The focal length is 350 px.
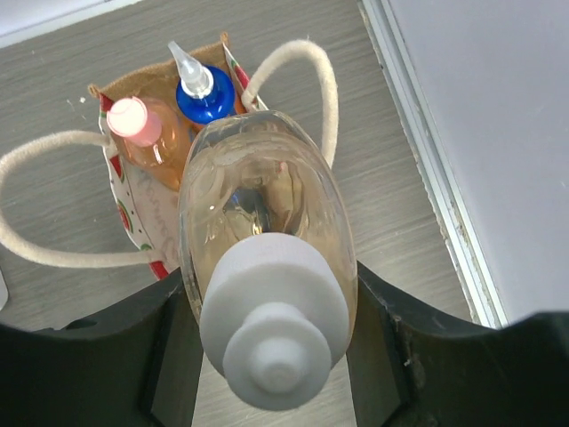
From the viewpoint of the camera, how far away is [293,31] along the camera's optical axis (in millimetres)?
465

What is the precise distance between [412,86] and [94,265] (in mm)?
426

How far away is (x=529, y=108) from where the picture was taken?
310 mm

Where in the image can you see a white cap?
[276,302]

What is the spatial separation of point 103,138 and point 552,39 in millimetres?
371

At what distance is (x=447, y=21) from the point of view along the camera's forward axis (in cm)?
37.4

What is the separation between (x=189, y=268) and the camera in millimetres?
97

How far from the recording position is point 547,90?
28.7 cm

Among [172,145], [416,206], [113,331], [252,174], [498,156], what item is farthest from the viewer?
[416,206]

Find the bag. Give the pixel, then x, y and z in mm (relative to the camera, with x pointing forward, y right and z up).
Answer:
[134,209], at (326, -136, 8)

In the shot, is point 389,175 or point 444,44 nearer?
point 444,44

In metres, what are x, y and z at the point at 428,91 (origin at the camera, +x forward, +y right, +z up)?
(0.448, 0.192, 0.163)

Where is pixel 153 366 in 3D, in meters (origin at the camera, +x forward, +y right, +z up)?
(0.081, -0.029, -0.035)

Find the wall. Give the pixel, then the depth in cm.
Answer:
(462, 134), 41.6 cm

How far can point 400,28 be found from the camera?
18.20 inches

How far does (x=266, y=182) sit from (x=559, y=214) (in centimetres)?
35.0

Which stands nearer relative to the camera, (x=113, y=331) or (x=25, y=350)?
(x=25, y=350)

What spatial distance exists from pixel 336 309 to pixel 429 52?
0.443 m

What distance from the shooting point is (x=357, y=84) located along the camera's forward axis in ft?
1.508

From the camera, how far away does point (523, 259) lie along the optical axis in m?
0.387
